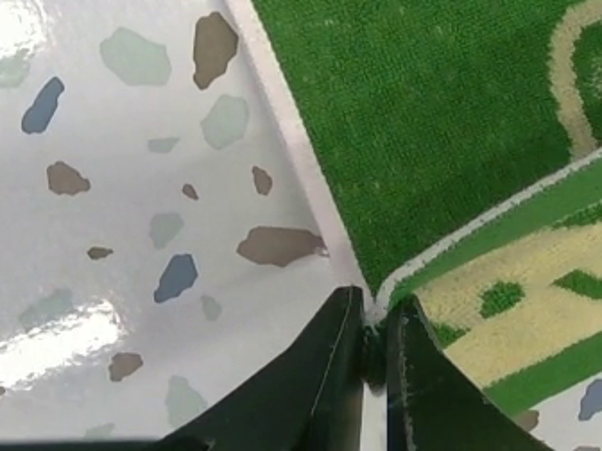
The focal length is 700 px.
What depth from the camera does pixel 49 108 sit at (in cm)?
19.3

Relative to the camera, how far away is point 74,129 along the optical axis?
0.196 meters

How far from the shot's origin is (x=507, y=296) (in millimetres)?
158

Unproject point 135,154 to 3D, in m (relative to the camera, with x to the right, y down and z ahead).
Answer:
(-0.044, -0.020, 0.199)

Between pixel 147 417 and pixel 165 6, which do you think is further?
pixel 147 417

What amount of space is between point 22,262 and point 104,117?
0.148 ft

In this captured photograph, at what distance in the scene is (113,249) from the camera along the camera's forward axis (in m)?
0.204

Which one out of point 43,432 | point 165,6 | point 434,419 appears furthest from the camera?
point 43,432

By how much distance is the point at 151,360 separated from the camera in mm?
213

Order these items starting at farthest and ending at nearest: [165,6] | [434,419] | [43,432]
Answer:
[43,432]
[165,6]
[434,419]

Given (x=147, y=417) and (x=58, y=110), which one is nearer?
(x=58, y=110)

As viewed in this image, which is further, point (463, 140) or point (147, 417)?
point (147, 417)

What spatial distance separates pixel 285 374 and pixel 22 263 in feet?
0.413

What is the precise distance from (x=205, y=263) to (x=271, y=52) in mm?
63

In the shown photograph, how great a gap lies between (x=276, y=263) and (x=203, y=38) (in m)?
0.067

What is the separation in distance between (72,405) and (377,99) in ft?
0.402

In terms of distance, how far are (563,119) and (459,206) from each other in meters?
0.040

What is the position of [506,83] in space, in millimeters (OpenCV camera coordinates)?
(59, -41, 195)

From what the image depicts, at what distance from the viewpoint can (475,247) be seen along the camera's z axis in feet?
0.477

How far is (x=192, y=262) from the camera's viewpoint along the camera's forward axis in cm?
20.8

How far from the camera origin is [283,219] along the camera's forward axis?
208 millimetres

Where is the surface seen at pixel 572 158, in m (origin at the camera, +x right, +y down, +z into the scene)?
(0.079, -0.020, 0.195)

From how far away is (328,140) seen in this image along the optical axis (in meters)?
0.196
